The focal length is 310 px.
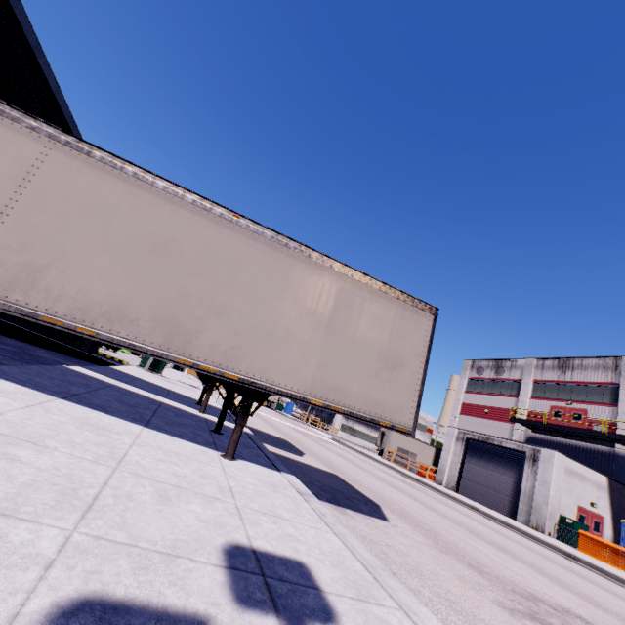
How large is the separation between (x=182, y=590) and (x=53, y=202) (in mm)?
5353

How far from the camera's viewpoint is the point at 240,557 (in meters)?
2.32

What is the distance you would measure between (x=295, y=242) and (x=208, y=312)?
6.99ft

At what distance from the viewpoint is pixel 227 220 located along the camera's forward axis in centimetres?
561

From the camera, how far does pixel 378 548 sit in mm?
4715

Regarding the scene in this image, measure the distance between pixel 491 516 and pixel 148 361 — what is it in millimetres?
21273

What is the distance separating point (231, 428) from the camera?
29.8ft

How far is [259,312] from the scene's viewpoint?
5.57m

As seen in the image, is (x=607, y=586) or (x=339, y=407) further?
(x=607, y=586)

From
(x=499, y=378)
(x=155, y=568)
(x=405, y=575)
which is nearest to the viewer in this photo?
(x=155, y=568)

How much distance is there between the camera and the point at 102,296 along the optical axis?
4711 mm

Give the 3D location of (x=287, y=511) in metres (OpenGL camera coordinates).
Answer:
(-0.30, -2.41, -3.79)

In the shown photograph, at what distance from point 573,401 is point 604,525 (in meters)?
9.98

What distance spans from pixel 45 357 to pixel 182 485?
44.0ft

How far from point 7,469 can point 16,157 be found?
4673mm

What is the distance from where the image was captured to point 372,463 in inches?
939

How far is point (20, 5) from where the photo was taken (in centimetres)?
520

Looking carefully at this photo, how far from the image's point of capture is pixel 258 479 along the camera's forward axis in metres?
4.71

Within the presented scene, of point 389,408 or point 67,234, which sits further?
point 389,408

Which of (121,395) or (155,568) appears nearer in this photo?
(155,568)

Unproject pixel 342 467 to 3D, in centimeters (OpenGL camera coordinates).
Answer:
(126, -655, -1323)

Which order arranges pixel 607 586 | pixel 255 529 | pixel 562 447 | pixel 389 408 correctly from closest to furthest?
pixel 255 529 < pixel 389 408 < pixel 607 586 < pixel 562 447

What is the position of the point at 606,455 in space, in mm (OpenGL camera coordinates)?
(22583, -10973, -23969)
